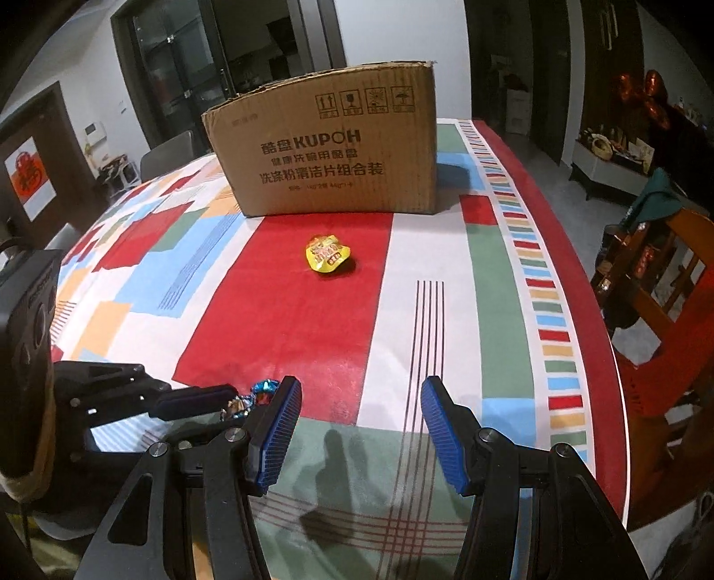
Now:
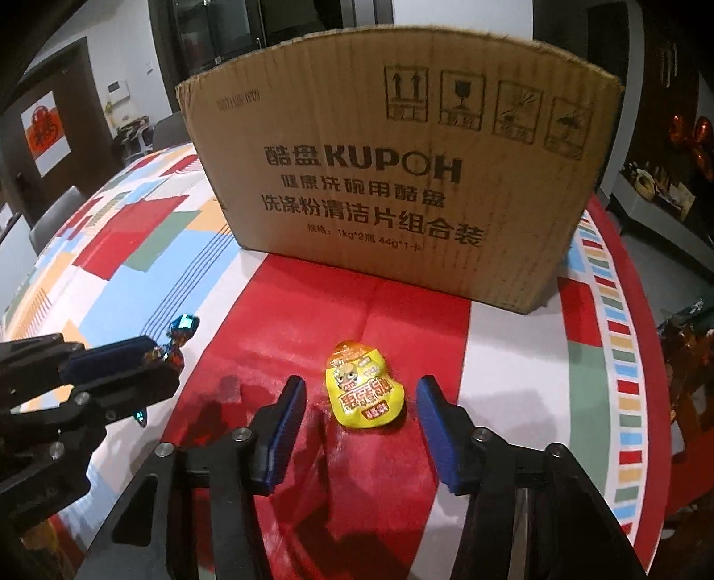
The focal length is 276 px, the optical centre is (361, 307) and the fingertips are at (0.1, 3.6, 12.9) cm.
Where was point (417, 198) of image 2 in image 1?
[343, 155]
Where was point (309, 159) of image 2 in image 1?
[286, 147]
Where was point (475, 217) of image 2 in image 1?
[375, 157]
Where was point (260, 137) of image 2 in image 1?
[258, 139]
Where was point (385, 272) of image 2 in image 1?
[338, 207]
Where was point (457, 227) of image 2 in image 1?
[368, 165]
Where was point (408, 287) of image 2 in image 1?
[352, 213]
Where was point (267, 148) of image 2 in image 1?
[262, 145]
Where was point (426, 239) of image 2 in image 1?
[354, 177]
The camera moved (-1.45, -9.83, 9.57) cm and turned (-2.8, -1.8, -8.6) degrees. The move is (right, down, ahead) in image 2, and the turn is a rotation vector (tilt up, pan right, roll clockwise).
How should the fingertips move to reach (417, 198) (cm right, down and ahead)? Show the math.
Same point in image 1: (343, 155)
Lens distortion: too large to triangulate
Estimated depth ~ 12.3 cm
Right of the camera ~ 2.7 cm
Down from the camera ~ -5.2 cm
From the fingertips = (right, down, depth) - fingertips = (2.7, -5.2, 12.3) - (0.1, 3.6, 12.9) = (2.6, -8.8, -0.6) cm
Between the fingers? no
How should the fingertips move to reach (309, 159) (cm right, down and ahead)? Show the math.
Same point in image 1: (286, 147)
Lens distortion: too large to triangulate
Estimated depth ~ 12.4 cm
Right of the camera ~ -2.6 cm
Down from the camera ~ -7.5 cm
From the fingertips = (right, down, depth) - fingertips = (-2.6, -7.5, 12.4) - (0.1, 3.6, 12.9) = (-2.7, -11.1, -0.5) cm
Between the fingers? no
